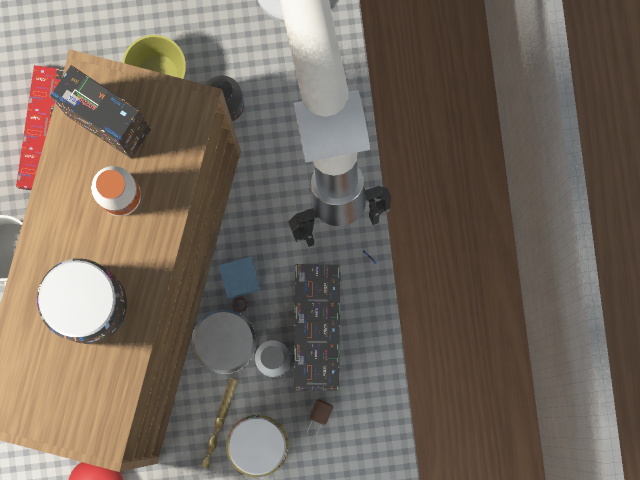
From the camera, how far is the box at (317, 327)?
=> 3.47 m.
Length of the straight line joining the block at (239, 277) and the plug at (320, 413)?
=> 0.21 m.
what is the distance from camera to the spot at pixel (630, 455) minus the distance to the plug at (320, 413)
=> 0.93 m.
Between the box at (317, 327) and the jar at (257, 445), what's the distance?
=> 0.18 m.
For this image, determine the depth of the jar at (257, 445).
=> 3.53 m.
